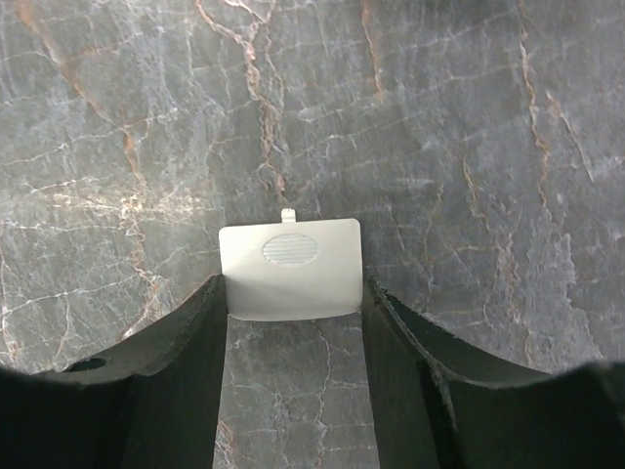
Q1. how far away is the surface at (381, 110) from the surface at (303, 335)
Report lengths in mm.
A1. 86

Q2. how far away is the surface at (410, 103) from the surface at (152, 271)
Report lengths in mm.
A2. 106

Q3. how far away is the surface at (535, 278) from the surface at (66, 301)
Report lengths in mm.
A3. 174

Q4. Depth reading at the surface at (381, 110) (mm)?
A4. 139

